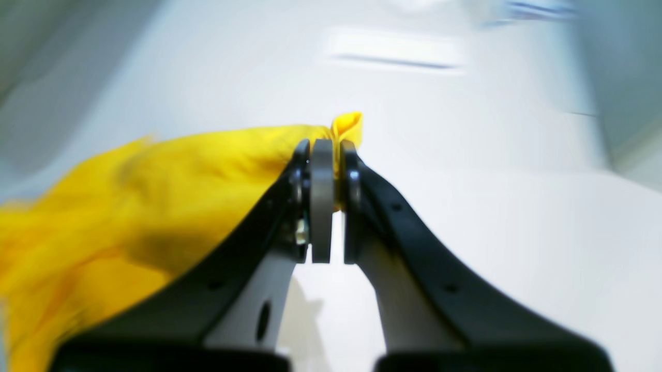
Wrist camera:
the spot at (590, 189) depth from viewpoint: 401 mm
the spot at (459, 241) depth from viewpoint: 351 mm
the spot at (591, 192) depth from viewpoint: 398 mm
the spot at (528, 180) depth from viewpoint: 404 mm
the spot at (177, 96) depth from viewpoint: 436 mm
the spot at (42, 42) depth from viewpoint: 481 mm
